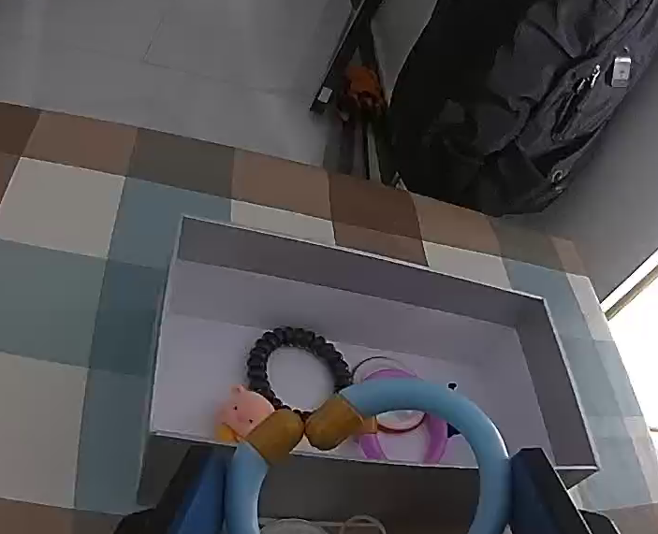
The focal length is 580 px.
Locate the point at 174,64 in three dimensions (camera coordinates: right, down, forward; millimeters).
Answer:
(-339, -447, 1179)

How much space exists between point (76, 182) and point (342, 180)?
17.4 cm

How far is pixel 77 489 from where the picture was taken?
19.3cm

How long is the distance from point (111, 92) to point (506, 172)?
809mm

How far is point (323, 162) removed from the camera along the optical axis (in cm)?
112.7

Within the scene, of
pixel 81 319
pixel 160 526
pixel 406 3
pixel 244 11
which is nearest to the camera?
pixel 160 526

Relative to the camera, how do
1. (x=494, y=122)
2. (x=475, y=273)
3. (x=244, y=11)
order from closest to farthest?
(x=475, y=273)
(x=494, y=122)
(x=244, y=11)

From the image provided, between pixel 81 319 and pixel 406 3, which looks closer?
pixel 81 319

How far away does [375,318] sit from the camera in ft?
0.915

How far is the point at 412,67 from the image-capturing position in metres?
0.690

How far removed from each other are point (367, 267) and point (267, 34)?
1.336 meters

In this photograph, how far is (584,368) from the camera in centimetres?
35.4

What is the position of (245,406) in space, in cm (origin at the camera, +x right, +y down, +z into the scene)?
(-3.4, 5.6, 22.7)

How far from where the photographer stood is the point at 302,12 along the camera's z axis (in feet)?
5.280

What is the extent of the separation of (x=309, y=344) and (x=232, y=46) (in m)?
1.212

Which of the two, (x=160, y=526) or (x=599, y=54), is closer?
(x=160, y=526)

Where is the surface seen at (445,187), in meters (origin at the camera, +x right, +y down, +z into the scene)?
(0.128, -0.089, 0.625)

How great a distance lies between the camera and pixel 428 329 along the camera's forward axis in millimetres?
289

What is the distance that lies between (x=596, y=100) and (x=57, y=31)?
111.6 centimetres

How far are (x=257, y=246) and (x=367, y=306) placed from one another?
6.5 centimetres

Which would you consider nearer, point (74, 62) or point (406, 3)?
point (74, 62)

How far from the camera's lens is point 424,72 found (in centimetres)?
64.7

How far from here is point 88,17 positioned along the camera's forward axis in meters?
1.192
